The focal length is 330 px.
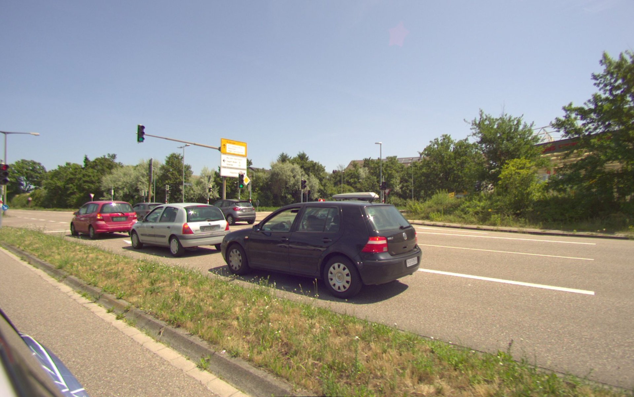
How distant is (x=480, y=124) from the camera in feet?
79.8

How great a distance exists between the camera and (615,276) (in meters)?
6.09

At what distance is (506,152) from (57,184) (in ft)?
253

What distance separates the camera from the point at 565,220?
17.5 meters

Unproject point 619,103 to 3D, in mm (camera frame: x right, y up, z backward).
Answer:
(16521, 4926, -17723)

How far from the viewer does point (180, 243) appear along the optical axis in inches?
340

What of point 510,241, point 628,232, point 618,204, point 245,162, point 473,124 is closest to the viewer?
point 510,241

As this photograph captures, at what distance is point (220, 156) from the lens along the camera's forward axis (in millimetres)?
27004

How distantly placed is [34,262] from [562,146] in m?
30.9

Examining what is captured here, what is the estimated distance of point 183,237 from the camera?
8487 mm

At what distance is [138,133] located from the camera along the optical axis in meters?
22.5

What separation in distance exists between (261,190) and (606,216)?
5270 cm

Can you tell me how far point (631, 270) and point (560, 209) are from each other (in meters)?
13.7

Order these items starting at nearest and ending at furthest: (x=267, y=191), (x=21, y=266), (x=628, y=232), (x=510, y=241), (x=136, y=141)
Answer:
(x=21, y=266)
(x=510, y=241)
(x=628, y=232)
(x=136, y=141)
(x=267, y=191)

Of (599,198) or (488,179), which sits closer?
(599,198)

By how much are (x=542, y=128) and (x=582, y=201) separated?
1147cm

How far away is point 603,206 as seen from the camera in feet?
57.2

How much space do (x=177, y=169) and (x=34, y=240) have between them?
1927 inches

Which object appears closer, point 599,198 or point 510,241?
point 510,241

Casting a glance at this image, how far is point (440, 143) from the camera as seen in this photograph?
42.0m

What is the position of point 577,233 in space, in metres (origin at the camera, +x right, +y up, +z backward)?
(11.55, -1.53, -14.36)

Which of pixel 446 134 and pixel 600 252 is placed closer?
pixel 600 252

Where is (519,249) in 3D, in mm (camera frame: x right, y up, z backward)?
(5878, -1445, -9329)
